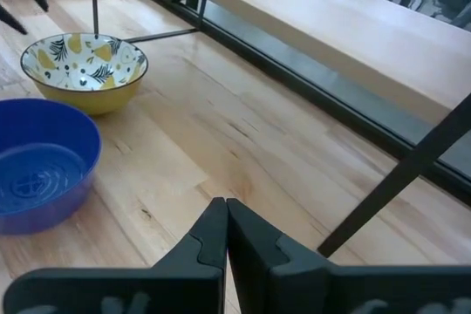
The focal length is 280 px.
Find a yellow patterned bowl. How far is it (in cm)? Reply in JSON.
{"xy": [85, 68], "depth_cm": 33.3}
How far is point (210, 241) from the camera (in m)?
0.070
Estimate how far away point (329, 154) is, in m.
0.332
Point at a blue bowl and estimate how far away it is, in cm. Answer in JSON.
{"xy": [8, 157], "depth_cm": 24.9}
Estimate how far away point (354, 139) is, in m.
0.361
